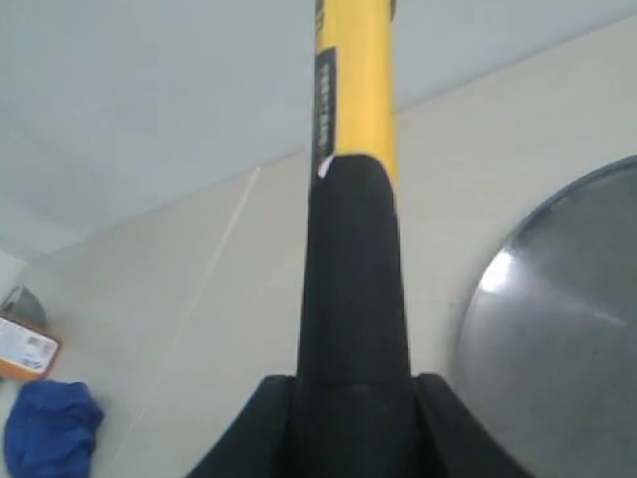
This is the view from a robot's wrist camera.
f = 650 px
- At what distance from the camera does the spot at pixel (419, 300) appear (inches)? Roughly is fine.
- approximately 19 inches
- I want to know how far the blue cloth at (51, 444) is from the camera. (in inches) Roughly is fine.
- approximately 31 inches
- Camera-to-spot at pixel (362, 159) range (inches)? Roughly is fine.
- approximately 4 inches
